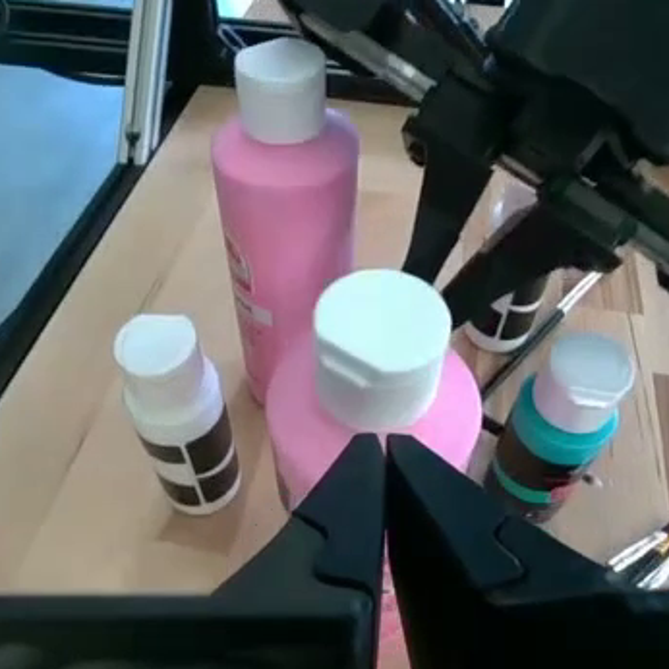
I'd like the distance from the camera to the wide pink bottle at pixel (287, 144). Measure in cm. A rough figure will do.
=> The wide pink bottle at pixel (287, 144) appears at a camera distance of 20 centimetres.
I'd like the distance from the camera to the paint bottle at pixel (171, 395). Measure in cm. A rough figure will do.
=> The paint bottle at pixel (171, 395) appears at a camera distance of 21 centimetres.
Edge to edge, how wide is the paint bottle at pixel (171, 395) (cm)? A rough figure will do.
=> A grasp on the paint bottle at pixel (171, 395) requires a jaw opening of about 3 centimetres.
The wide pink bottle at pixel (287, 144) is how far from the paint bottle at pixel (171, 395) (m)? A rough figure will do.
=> The distance separating the paint bottle at pixel (171, 395) and the wide pink bottle at pixel (287, 144) is roughly 0.09 metres.
